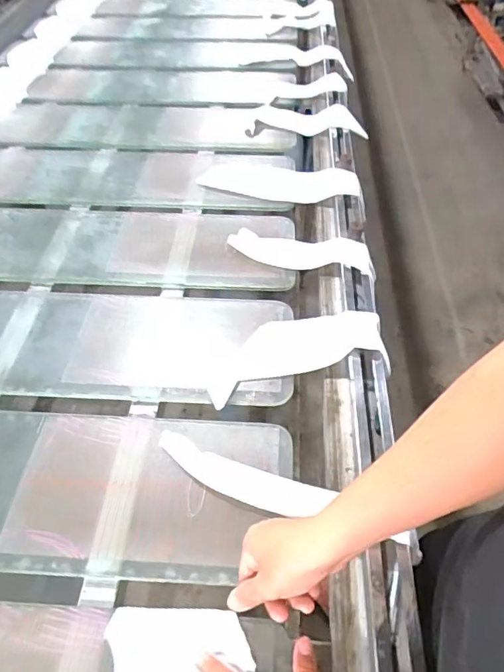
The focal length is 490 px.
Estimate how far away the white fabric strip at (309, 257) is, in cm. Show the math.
Edge pixels: (227, 243), (371, 260)
True size ≈ 25.7 cm
Size in the image = √((371 − 227)² + (260 − 243)²) = 145 px
Distance from the camera = focal length × true size ÷ size in the image = 490 × 25.7 ÷ 145 = 86.8 cm
